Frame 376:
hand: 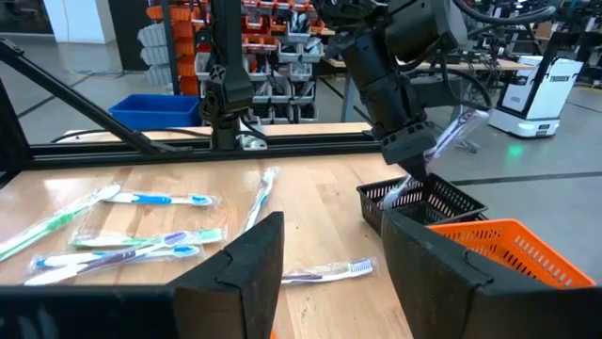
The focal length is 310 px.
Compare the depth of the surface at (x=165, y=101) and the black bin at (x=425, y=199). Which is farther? The surface at (x=165, y=101) is more distant.
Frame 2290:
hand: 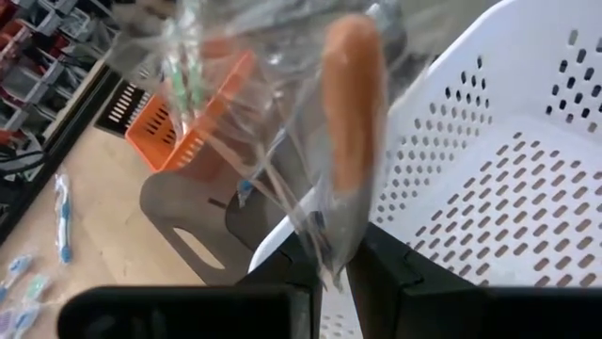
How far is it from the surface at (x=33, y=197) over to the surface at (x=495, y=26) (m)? 0.7 m
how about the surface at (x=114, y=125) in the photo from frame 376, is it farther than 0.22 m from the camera yep
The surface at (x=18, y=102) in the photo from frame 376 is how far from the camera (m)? Somewhere near 3.0 m.
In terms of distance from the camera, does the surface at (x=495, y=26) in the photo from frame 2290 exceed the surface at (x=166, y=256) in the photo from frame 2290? nope
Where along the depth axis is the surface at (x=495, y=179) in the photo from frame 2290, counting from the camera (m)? 0.2 m from the camera.
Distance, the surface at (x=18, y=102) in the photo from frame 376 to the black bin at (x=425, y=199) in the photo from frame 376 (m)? Straight line: 4.0 m.
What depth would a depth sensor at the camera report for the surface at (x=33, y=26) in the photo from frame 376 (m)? 4.6 m, roughly.
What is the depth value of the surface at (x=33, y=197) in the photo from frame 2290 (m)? Close to 0.6 m.
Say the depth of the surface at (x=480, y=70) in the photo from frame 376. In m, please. Maybe 2.5 m.
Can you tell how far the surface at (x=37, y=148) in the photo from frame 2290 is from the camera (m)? Close to 0.6 m.
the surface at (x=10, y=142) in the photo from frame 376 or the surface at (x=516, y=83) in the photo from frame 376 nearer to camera The surface at (x=10, y=142) in the photo from frame 376 is closest.
